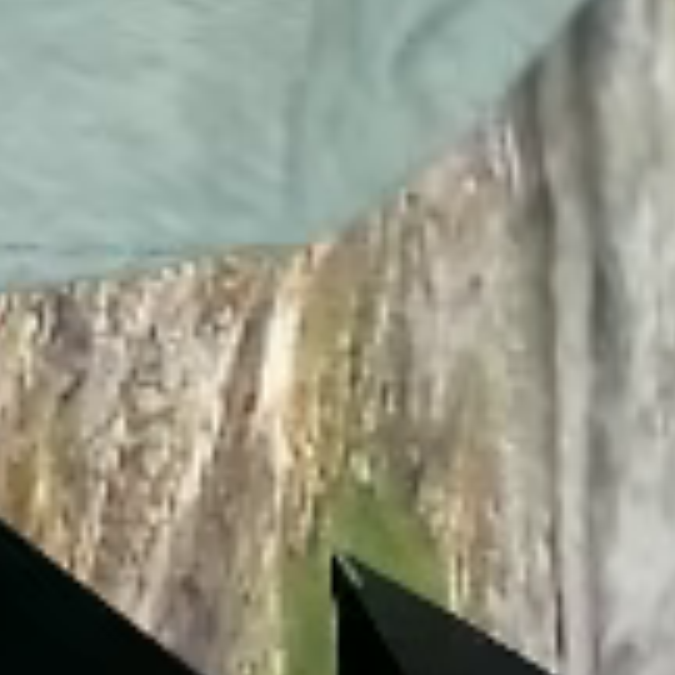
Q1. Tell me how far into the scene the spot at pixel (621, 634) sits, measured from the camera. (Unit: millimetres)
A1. 304 millimetres.

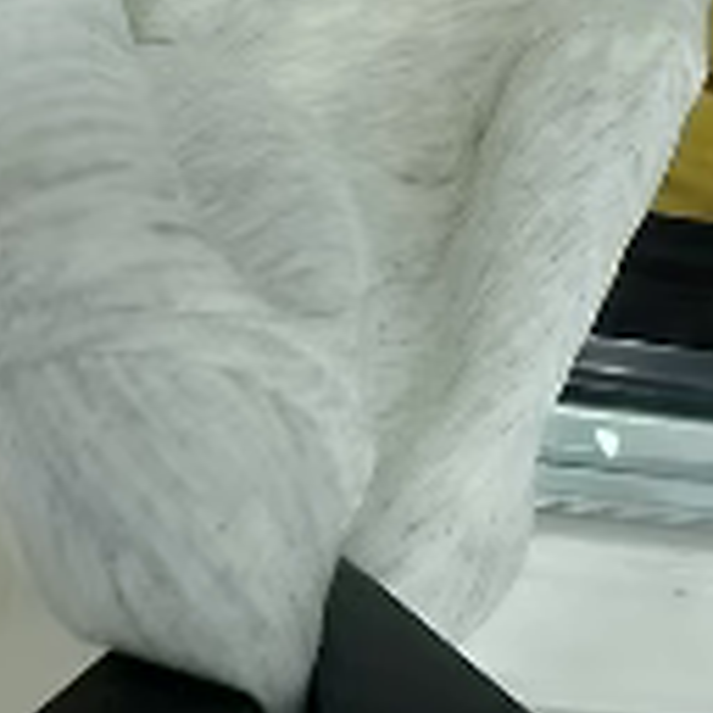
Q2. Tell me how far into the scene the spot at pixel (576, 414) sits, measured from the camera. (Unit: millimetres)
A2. 411 millimetres.

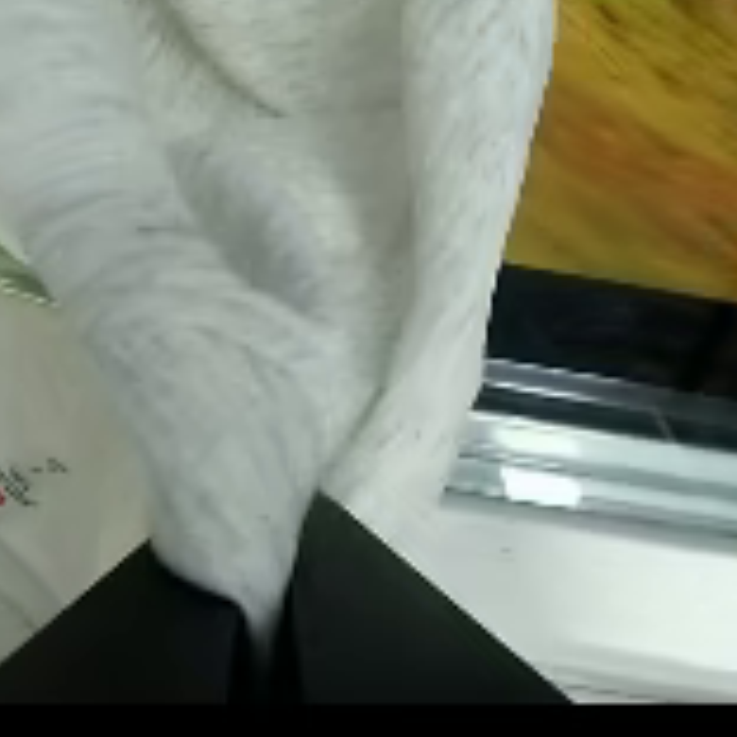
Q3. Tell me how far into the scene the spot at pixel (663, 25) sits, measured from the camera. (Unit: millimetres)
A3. 406 millimetres.

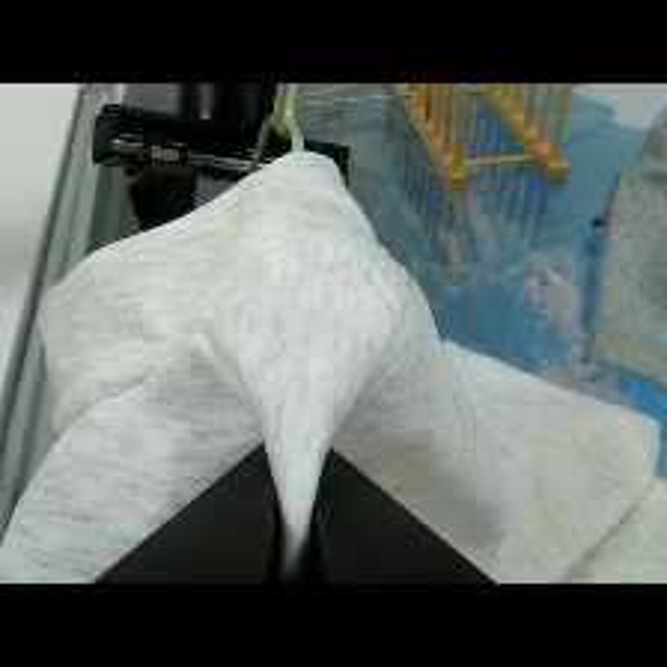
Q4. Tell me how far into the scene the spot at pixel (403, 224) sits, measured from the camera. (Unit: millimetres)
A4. 670 millimetres.

